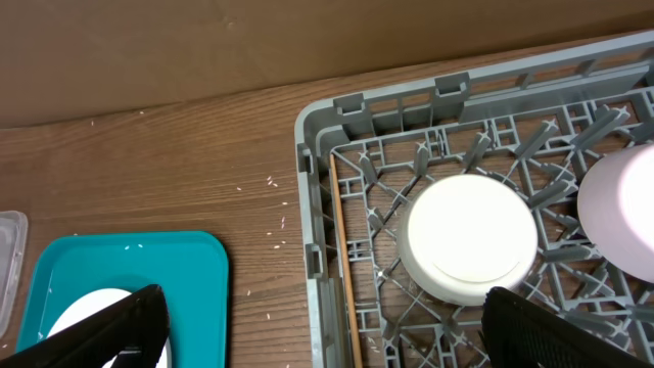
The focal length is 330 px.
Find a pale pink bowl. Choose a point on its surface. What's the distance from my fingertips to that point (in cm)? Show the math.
Where the fingertips would meet: pixel (323, 304), depth ~ 9.5 cm
Pale pink bowl: pixel (622, 210), depth ~ 24.7 cm
Forward = object depth - fingertip depth = 24.7 - 9.5 = 15.2 cm
Right of the fingertips ~ 22.5 cm
Down from the fingertips ~ -1.4 cm
Distance = sqrt(forward**2 + right**2 + down**2) = sqrt(15.2**2 + 22.5**2 + (-1.4)**2) = 27.2 cm
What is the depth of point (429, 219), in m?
0.274
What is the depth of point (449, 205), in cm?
27.3
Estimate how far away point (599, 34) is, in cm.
36.9
